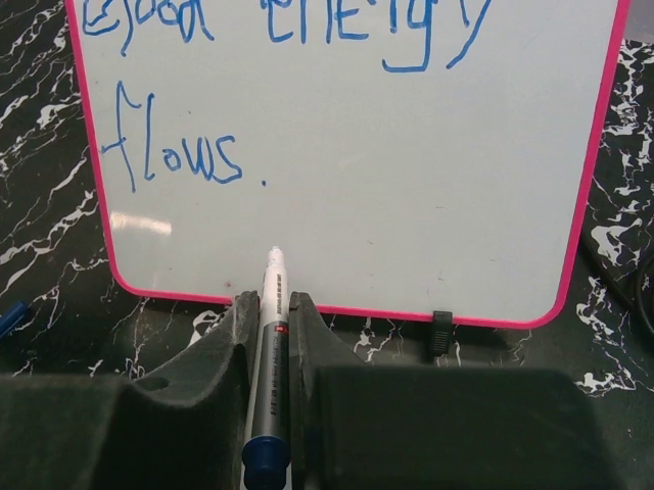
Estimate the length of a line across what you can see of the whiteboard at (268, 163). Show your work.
True span ~ 34.5 cm
Opposite edges: (93, 163), (593, 163)
Apparent span = 593 - 93 = 500 px
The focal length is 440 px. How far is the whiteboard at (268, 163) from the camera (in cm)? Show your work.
Distance = focal length * true span / apparent span = 440 * 34.5 / 500 = 30.4 cm
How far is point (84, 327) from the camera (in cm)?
38.4
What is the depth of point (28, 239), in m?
0.435
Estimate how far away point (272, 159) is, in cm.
31.0
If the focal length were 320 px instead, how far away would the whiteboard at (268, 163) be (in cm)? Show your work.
Distance = focal length * true span / apparent span = 320 * 34.5 / 500 = 22.1 cm
